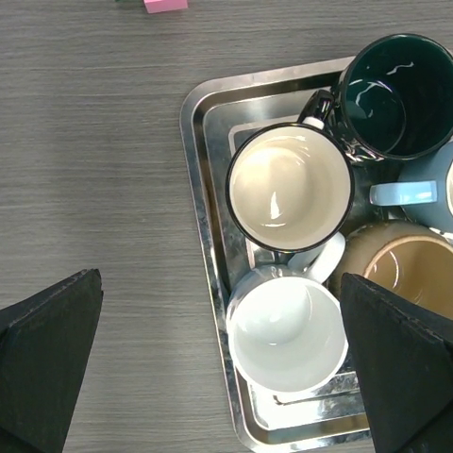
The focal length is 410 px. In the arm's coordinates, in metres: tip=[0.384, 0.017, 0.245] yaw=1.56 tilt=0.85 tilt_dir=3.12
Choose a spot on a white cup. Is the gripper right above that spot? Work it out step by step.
White cup: pixel (289, 344)
Spot straight below the gripper: (218, 243)
Offset right in the picture ~ 0.057 m
Offset up in the picture ~ -0.077 m
Picture right, in the arm's axes = (cos(yaw), sin(yaw)) = (cos(1.56), sin(1.56)) = (0.011, 1.000)
Picture up, in the arm's axes = (-sin(yaw), cos(yaw)) = (-1.000, 0.011)
Move = offset right * picture right + offset up * picture up = 0.057 * (0.011, 1.000) + (-0.077) * (-1.000, 0.011) = (0.078, 0.056) m
New position = tip + move = (0.384, 0.017) + (0.078, 0.056) = (0.462, 0.073) m
Length of the move = sqrt(0.078**2 + 0.056**2) = 0.096 m
Lined up (within 0.02 m)? 0.096 >= 0.02, so no
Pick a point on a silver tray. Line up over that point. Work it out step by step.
Silver tray: pixel (233, 104)
Spot straight below the gripper: (218, 243)
Offset right in the picture ~ 0.014 m
Offset up in the picture ~ 0.126 m
Picture right, in the arm's axes = (cos(yaw), sin(yaw)) = (cos(1.56), sin(1.56)) = (0.011, 1.000)
Picture up, in the arm's axes = (-sin(yaw), cos(yaw)) = (-1.000, 0.011)
Move = offset right * picture right + offset up * picture up = 0.014 * (0.011, 1.000) + 0.126 * (-1.000, 0.011) = (-0.126, 0.015) m
New position = tip + move = (0.384, 0.017) + (-0.126, 0.015) = (0.258, 0.032) m
Length of the move = sqrt((-0.126)**2 + 0.015**2) = 0.127 m
Lined up to begin with (within 0.02 m)? 0.127 >= 0.02, so no
